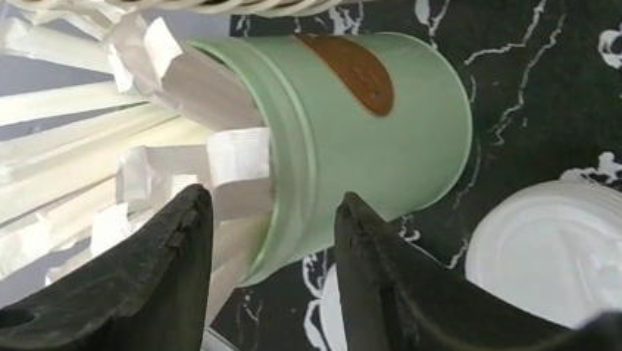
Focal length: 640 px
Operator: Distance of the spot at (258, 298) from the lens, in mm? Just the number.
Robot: 477
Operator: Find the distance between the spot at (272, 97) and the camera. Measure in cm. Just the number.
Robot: 23.0
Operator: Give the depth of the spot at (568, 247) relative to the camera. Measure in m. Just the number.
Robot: 0.288
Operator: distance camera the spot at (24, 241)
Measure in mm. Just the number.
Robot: 232
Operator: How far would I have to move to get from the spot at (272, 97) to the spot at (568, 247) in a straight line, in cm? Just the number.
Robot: 15.2
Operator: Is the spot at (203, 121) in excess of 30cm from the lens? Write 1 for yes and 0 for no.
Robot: 0
